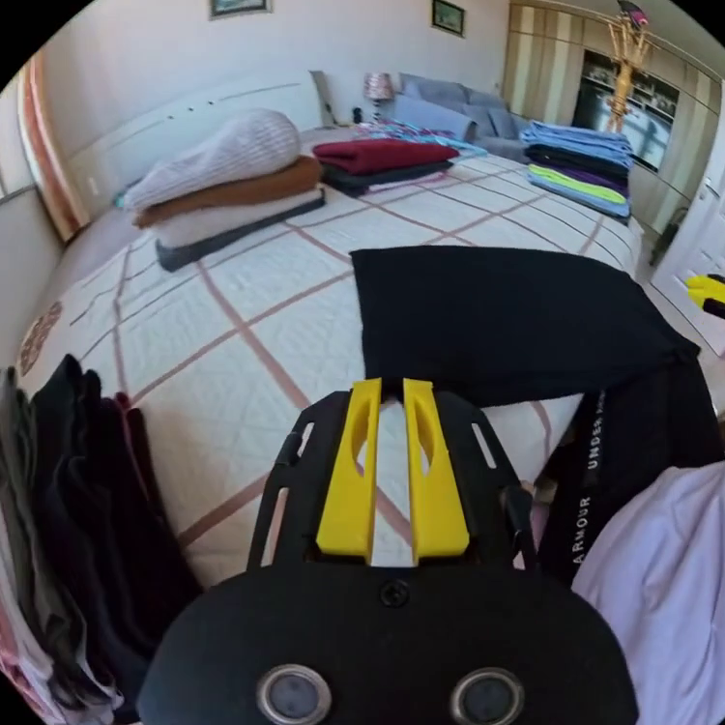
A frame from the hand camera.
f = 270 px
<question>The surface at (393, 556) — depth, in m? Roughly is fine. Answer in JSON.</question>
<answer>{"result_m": 0.20}</answer>
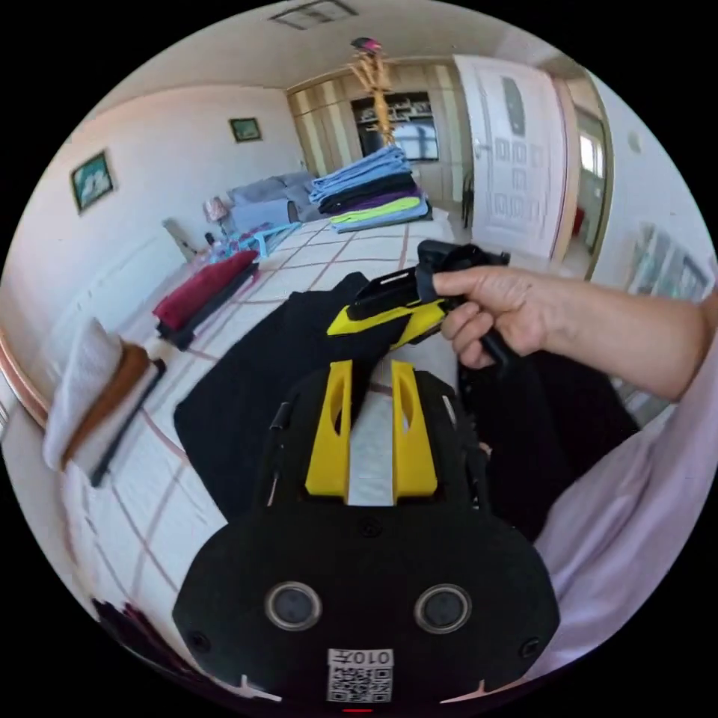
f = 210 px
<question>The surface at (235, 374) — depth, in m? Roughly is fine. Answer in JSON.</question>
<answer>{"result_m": 0.30}</answer>
